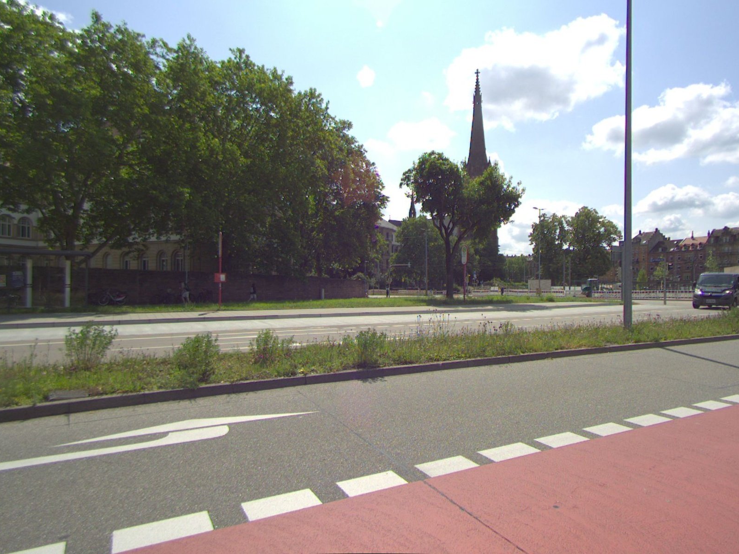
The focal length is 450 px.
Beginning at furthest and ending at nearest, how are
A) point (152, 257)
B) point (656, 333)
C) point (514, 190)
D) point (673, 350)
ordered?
point (152, 257) > point (514, 190) > point (656, 333) > point (673, 350)

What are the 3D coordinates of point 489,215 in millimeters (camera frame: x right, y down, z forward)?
(8808, -4318, 33420)

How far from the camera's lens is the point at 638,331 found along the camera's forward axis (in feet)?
35.6

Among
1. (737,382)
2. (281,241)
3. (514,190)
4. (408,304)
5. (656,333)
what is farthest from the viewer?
(281,241)

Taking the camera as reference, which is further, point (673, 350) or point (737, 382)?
point (673, 350)

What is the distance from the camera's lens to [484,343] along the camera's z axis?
9.22 metres

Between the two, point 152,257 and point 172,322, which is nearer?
point 172,322

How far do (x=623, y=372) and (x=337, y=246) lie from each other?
37492 millimetres

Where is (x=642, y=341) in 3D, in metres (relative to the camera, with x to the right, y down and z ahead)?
(6.33, 1.44, 10.47)

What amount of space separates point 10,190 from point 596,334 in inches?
1099

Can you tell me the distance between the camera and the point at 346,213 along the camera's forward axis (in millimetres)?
45466

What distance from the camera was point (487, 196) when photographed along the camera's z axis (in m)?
32.8

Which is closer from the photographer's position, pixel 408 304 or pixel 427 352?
pixel 427 352

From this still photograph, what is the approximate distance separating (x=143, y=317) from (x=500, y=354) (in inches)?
565

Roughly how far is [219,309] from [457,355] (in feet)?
48.9

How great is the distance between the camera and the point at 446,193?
111ft

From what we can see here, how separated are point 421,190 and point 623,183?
2256cm

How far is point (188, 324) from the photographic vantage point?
53.1ft

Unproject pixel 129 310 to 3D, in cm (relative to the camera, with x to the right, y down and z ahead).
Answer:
(-1020, 136, 1939)

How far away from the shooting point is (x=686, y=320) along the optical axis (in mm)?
12202

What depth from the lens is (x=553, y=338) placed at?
31.2ft

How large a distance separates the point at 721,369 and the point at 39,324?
19007 millimetres

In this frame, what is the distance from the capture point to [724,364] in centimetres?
812
